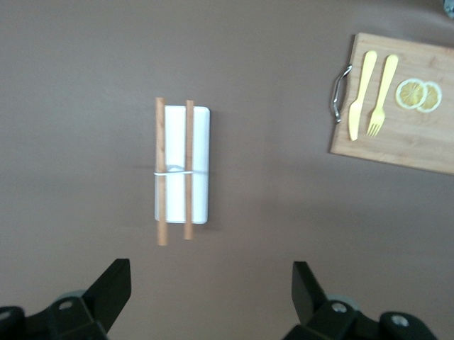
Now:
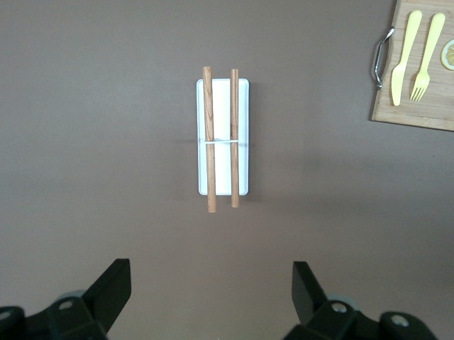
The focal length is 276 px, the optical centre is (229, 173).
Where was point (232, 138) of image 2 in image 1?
[186, 169]
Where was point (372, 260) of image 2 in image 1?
[330, 291]
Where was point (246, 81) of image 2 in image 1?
[206, 109]
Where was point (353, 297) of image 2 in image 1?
hidden
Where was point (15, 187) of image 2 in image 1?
out of view
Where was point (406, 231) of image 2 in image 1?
[364, 263]
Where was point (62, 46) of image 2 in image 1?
[17, 64]
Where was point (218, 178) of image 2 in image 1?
[172, 208]
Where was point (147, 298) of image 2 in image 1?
hidden
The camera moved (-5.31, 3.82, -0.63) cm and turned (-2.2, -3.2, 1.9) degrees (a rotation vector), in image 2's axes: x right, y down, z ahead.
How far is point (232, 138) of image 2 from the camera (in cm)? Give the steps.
Same point in image 1: (186, 169)
Lens distortion: small
With the camera's turn undone = (186, 169) rotated by (2.2, 3.2, -1.9) degrees = (201, 160)
Disparity in x = 201 − 232 = -31 px
Pixels from centre = 201 − 229 = -28 px
Depth = (focal length × move right − pixels from centre × move ahead) / disparity = (276 × (-5.31) − (-28) × (-0.63)) / (-31) = (-1465.56 − 17.64) / (-31) = -1483.2 / (-31) = 47.8 cm
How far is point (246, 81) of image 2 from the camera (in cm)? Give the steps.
Same point in image 1: (206, 109)
Lens distortion: small
With the camera's turn undone = (206, 109) rotated by (2.2, 3.2, -1.9) degrees = (219, 99)
Disparity in x = 219 − 246 = -27 px
Pixels from centre = 219 − 229 = -10 px
Depth = (focal length × move right − pixels from centre × move ahead) / disparity = (276 × (-5.31) − (-10) × (-0.63)) / (-27) = (-1465.56 − 6.3) / (-27) = -1471.86 / (-27) = 54.5 cm
